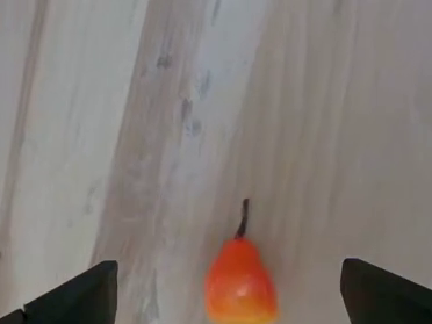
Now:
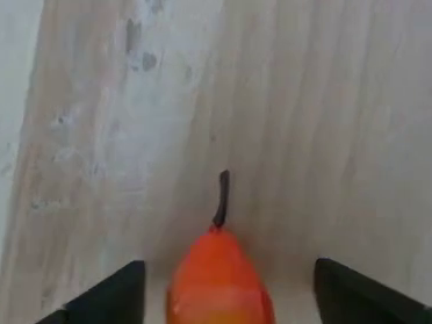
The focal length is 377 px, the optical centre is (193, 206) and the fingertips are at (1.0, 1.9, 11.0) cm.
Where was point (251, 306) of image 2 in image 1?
[260, 288]
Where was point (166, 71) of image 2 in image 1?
[208, 132]
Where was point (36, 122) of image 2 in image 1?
[120, 164]
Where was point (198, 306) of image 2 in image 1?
[225, 287]
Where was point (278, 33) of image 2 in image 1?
[282, 109]
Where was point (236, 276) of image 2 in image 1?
[251, 269]
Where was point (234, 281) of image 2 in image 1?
[250, 272]
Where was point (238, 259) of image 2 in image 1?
[253, 257]
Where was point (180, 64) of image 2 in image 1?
[217, 128]
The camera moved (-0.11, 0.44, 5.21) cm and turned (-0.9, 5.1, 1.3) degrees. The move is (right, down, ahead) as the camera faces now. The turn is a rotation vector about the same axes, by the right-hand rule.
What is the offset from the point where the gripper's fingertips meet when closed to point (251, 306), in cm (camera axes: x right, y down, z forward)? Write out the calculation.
Match in image 1: (260, 288)
Lens distortion: small
Without the rotation = (260, 288) rotated by (0.9, -5.1, -1.3) degrees = (227, 280)
Parallax in y = 280 - 306 = -26 px
Pixels from centre = 280 - 206 = 74 px
Depth = (focal length * move down - pixels from centre * move ahead) / parallax = (377 * 0.44 - 74 * 5.21) / (-26) = (165.88 - 385.54) / (-26) = -219.66 / (-26) = 8.4 cm
Right of the camera = (x - centre x) * depth / focal length = (251 - 193) * 8.4 / 377 = 1.3 cm
Down from the camera = (y - centre y) * depth / focal length = (306 - 206) * 8.4 / 377 = 2.2 cm
From the fingertips = (right, down, depth) - fingertips = (1.3, 2.2, 8.4) - (1.0, 1.9, 11.0) = (0.3, 0.3, -2.6) cm
Would closing now pinch that exact spot? yes
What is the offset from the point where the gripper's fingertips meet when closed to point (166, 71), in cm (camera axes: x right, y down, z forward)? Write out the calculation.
Match in image 1: (208, 132)
Lens distortion: small
Without the rotation = (208, 132) rotated by (0.9, -5.1, -1.3) degrees = (173, 126)
Parallax in y = 126 - 71 = 55 px
Pixels from centre = 126 - 206 = -80 px
Depth = (focal length * move down - pixels from centre * move ahead) / parallax = (377 * 0.44 - (-80) * 5.21) / 55 = (165.88 - (-416.8)) / 55 = 582.68 / 55 = 10.6 cm
Right of the camera = (x - centre x) * depth / focal length = (166 - 193) * 10.6 / 377 = -0.8 cm
Down from the camera = (y - centre y) * depth / focal length = (71 - 206) * 10.6 / 377 = -3.8 cm
From the fingertips = (right, down, depth) - fingertips = (-0.8, -3.8, 10.6) - (1.0, 1.9, 11.0) = (-1.8, -5.7, -0.4) cm
Would closing now pinch that exact spot? no
